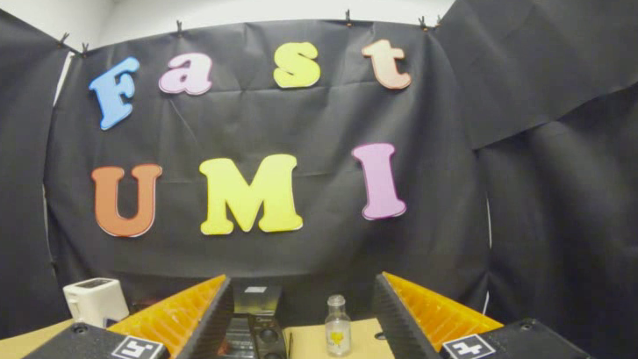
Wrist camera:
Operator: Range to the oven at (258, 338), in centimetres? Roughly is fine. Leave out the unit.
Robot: 49
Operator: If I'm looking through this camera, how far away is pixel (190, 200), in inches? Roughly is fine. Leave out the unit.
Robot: 38
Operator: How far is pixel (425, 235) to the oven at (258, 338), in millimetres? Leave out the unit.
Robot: 740
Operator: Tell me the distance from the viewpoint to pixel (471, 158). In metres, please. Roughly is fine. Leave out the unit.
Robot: 1.07
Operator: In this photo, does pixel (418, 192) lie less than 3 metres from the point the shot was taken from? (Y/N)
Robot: Y
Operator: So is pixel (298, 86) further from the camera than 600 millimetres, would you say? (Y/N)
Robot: Y
